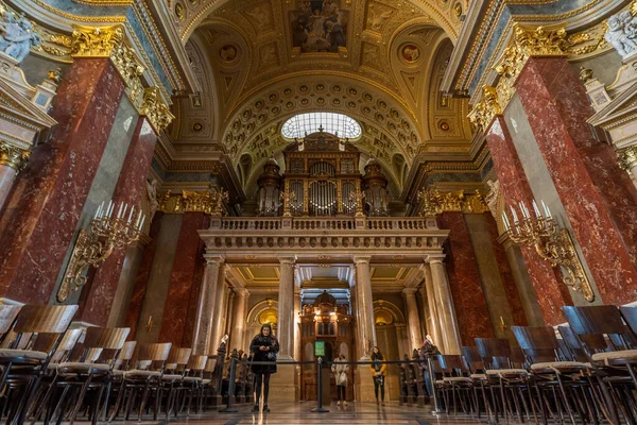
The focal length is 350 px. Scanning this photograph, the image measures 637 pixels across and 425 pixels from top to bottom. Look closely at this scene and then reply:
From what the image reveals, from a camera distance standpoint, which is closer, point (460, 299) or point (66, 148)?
point (66, 148)

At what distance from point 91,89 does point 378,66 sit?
11.7 metres

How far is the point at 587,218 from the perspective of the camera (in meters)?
5.45

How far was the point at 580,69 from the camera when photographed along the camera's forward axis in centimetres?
651

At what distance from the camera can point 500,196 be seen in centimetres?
1193

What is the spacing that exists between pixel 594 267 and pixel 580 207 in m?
0.95

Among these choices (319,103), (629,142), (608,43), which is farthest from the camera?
(319,103)

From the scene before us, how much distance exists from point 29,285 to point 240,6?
37.2 feet

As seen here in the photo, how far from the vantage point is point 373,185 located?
52.5 feet

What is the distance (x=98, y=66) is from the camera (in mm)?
6562

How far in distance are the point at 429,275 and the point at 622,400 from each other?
30.0ft

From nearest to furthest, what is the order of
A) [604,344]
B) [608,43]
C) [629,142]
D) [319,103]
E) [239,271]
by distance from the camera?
1. [604,344]
2. [629,142]
3. [608,43]
4. [239,271]
5. [319,103]

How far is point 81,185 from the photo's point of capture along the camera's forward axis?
19.0 feet

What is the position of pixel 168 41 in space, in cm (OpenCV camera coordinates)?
(-352, -399, 812)

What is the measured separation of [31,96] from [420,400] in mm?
9788

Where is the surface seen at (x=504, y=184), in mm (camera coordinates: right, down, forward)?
(4099, -619, 7625)

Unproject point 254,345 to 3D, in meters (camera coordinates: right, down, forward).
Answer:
(-1.14, 2.36, 6.13)

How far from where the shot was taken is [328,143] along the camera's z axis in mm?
17125

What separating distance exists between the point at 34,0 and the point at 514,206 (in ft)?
33.4

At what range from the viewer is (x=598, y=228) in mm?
5277

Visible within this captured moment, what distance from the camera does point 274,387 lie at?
10172mm

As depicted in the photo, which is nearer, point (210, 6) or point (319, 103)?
point (210, 6)
